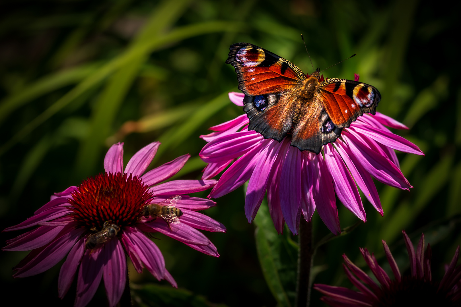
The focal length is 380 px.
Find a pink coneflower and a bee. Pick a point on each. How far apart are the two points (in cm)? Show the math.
Pink coneflower: at (305, 168), depth ≈ 13.4 cm
Bee: at (164, 210), depth ≈ 12.6 cm
Offset in the image plane ≈ 5.0 cm
Depth offset = 13.4 - 12.6 = 0.8 cm
Total distance = √(offset in the image plane² + depth offset²) = √(5.0² + 0.8²) = 5.1 cm
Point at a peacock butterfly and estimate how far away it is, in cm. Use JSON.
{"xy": [296, 98], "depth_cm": 14.8}
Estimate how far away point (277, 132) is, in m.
0.14
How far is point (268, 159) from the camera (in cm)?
13.8
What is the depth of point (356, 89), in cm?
13.3
